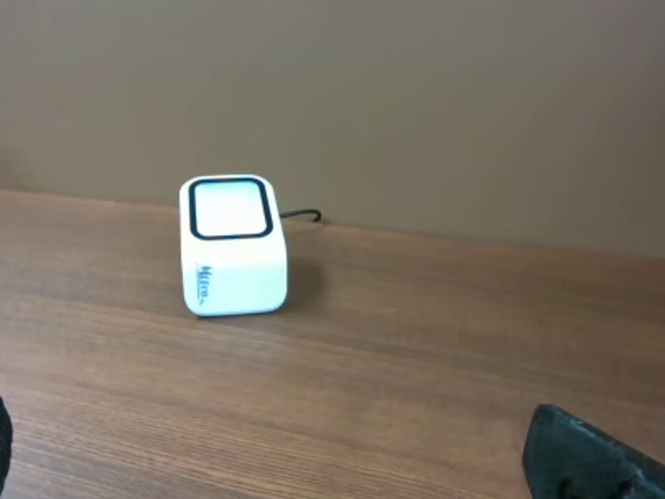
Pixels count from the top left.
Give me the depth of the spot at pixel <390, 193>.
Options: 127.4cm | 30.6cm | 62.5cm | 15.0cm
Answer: 62.5cm
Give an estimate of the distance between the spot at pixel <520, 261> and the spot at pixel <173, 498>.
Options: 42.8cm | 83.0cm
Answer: 42.8cm
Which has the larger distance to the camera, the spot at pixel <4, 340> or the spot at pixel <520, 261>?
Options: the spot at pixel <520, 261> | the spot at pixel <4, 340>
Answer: the spot at pixel <520, 261>
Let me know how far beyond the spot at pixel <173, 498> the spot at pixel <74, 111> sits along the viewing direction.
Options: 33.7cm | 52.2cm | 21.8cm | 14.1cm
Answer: 33.7cm
